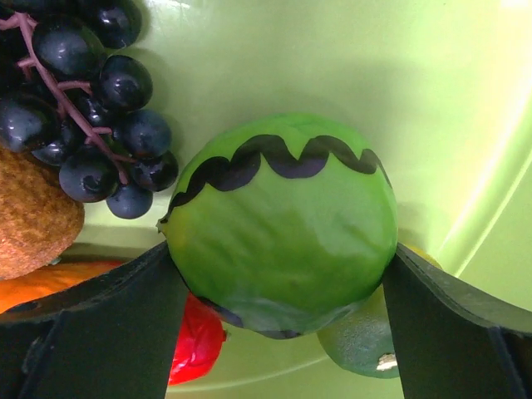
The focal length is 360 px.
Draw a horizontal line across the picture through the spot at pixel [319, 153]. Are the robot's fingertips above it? No.
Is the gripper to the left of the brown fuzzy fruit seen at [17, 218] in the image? No.
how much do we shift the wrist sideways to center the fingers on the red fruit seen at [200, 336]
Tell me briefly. Just about 41mm to the left.
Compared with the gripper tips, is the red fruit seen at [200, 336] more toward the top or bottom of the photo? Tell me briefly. The red fruit seen at [200, 336] is closer to the bottom edge than the gripper tips.
